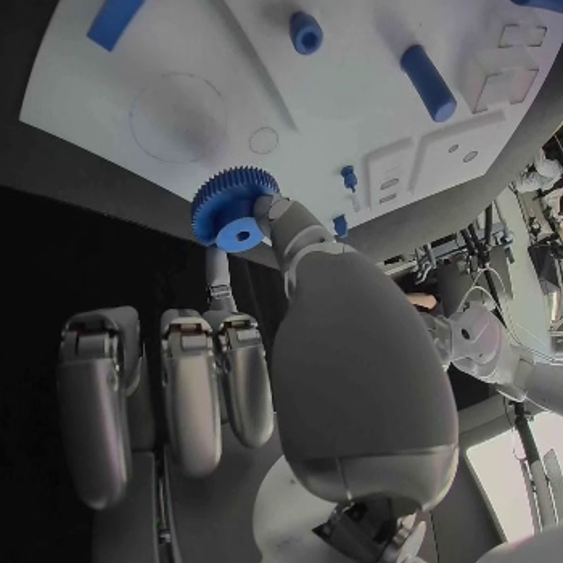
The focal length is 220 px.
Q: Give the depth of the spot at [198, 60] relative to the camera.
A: 8.4 centimetres
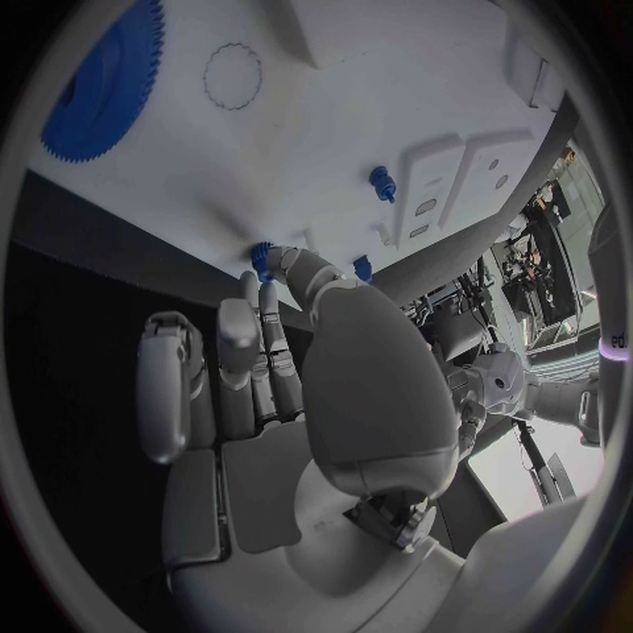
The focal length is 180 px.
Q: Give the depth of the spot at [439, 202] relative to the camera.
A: 13.5 centimetres
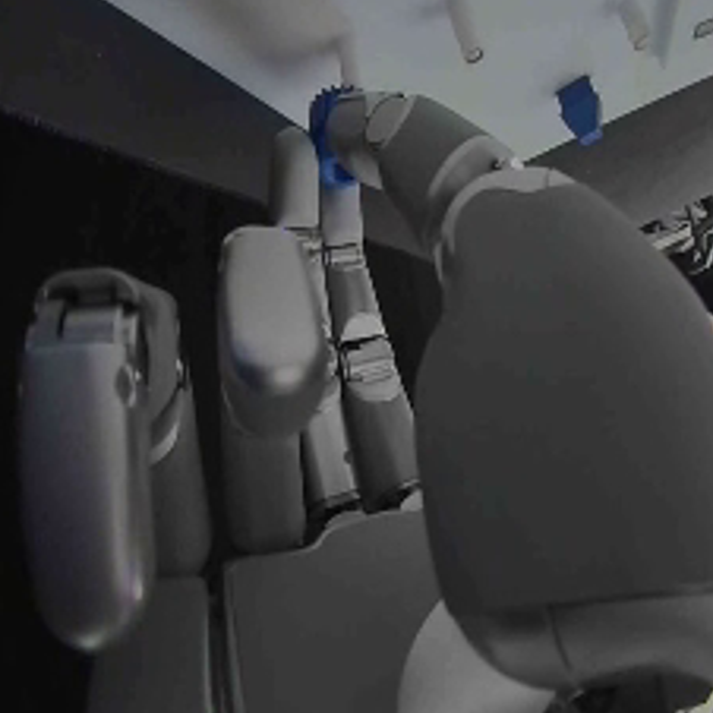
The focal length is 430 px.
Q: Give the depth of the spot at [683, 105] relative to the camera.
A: 21.6 centimetres
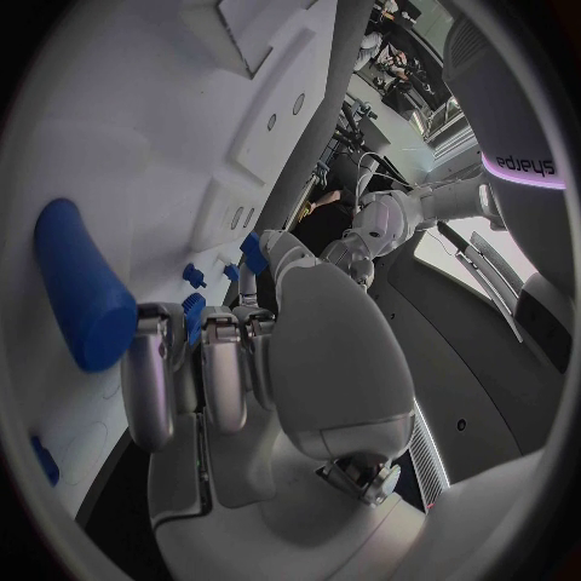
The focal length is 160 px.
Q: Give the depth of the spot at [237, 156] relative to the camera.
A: 10.7 centimetres
